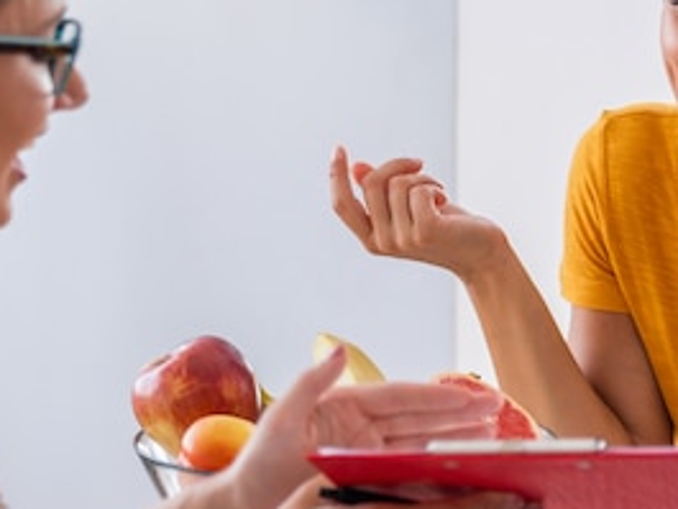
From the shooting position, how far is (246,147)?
272 centimetres

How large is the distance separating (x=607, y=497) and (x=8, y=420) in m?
1.87

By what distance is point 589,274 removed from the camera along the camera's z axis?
2.12 metres

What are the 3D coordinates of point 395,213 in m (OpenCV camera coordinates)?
(0.05, -0.04, 1.99)

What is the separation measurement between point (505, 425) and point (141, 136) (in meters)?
1.35

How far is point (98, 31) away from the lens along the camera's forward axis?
2798 mm

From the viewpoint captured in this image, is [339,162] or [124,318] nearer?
[339,162]

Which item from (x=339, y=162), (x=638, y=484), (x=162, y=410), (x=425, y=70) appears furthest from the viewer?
(x=425, y=70)

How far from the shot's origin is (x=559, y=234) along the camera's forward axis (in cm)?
294

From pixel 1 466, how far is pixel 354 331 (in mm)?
601

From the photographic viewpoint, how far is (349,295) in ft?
8.82

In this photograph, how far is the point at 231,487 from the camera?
1.33 m

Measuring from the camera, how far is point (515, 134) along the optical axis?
2.76 m

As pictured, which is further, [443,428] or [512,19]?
[512,19]

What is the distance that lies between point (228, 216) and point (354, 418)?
1449mm

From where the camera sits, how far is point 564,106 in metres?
2.91

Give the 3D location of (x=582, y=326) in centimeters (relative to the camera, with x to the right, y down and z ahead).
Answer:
(24, 7, 212)

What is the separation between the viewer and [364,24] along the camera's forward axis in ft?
8.59

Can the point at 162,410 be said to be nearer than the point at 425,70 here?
Yes

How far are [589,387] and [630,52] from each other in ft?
3.75

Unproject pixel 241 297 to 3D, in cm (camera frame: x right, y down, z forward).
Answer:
(-13, 6, 275)

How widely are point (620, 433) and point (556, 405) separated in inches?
3.0

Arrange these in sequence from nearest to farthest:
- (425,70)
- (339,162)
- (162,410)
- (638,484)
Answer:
(638,484) < (162,410) < (339,162) < (425,70)
